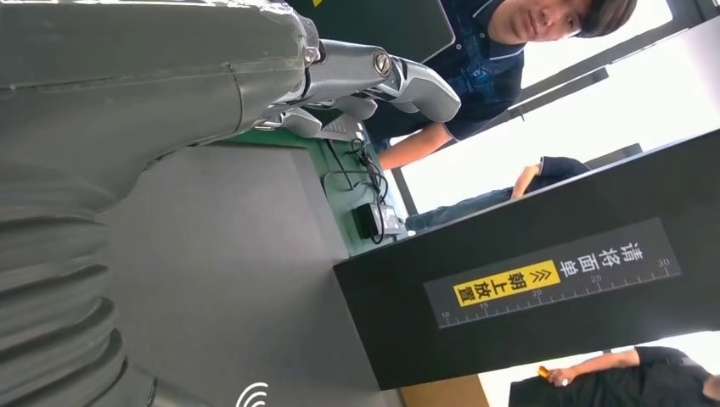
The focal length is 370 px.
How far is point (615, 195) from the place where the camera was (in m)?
0.30

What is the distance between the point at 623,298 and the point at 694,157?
126 mm

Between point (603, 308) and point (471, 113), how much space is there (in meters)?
0.88

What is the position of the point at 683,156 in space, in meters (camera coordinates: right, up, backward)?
(0.253, 0.040, -0.285)

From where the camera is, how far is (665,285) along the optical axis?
297 millimetres

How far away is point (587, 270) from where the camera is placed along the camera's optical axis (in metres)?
0.32

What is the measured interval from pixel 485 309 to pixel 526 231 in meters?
0.09

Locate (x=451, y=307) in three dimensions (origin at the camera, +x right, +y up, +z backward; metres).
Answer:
(0.090, -0.102, -0.369)

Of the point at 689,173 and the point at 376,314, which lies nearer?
the point at 689,173

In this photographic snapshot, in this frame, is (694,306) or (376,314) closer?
(694,306)

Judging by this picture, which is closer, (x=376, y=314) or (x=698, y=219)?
(x=698, y=219)

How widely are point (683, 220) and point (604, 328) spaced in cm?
11.0

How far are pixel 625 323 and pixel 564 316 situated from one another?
4.7 centimetres

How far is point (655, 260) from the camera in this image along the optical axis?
0.977ft

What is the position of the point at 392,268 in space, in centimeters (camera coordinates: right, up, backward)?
(3.3, -6.6, -39.0)

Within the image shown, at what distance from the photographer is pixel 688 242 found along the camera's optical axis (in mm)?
288

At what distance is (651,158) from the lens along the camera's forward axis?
29.3 cm

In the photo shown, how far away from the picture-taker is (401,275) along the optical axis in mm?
387

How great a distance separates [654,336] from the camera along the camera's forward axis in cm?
30.5

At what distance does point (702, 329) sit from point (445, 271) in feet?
0.68

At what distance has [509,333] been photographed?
0.35 metres
